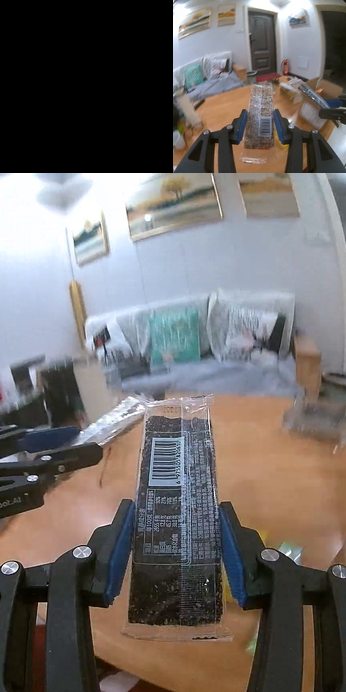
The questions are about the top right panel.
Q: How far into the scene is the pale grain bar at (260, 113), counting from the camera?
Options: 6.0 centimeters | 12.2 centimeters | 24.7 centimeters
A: 12.2 centimeters
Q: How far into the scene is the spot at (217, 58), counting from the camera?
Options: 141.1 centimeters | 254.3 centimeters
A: 141.1 centimeters
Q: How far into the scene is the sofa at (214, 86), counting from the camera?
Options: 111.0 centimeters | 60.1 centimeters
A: 111.0 centimeters
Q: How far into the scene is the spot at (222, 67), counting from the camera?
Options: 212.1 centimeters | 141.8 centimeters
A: 141.8 centimeters
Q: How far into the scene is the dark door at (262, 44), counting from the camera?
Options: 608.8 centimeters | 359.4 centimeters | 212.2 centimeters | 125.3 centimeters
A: 212.2 centimeters
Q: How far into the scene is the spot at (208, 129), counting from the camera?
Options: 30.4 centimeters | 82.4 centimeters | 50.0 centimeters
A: 30.4 centimeters
